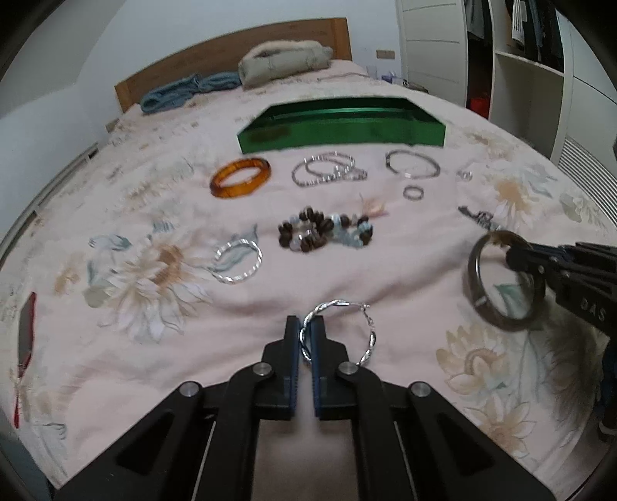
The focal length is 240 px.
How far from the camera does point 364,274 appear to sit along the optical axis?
0.151m

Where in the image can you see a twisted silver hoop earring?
(339, 333)

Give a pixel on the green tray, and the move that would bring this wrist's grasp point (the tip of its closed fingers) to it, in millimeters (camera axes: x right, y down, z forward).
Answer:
[339, 133], offset (47, -205, 155)

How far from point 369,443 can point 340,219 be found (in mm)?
163

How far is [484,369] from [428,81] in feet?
6.353

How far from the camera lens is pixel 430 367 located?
0.344ft

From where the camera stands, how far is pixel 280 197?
223mm

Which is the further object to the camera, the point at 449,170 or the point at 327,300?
the point at 449,170

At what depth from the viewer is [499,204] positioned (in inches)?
6.97

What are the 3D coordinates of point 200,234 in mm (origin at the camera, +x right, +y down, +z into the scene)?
(-95, -23, 200)

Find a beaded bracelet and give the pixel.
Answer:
(326, 231)

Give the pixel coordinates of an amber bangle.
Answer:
(240, 178)

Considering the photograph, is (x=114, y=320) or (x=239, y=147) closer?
(x=114, y=320)

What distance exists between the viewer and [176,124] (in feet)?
2.413

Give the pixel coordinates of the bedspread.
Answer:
(116, 347)

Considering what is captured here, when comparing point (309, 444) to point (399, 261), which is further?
point (399, 261)

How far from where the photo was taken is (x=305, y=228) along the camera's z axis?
0.179 meters

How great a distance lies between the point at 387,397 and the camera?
0.060 metres

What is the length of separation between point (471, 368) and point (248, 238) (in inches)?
7.16

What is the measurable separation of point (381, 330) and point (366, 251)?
60 mm

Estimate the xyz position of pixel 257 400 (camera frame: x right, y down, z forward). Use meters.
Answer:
(-0.014, 0.042, 0.061)

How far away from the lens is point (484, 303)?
120 mm
